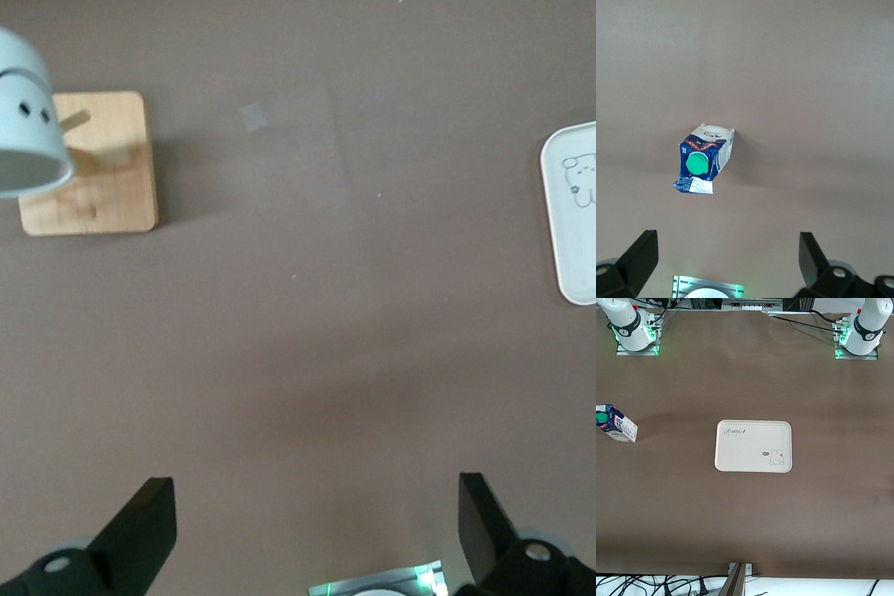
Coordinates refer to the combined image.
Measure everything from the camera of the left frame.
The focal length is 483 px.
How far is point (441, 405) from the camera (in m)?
0.635
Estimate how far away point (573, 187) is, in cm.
58.5
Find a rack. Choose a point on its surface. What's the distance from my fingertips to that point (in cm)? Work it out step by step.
Where the fingertips would meet: pixel (320, 485), depth: about 16.4 cm
Rack: pixel (92, 169), depth: about 56.3 cm
Ahead = object depth - fingertip depth = 56.3 - 16.4 = 39.9 cm
Right of the fingertips: about -29.4 cm
Down from the fingertips: about -22.0 cm
Total distance = sqrt(ahead^2 + right^2 + down^2) = sqrt(39.9^2 + (-29.4)^2 + (-22.0)^2) = 54.2 cm
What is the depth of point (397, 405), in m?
0.633
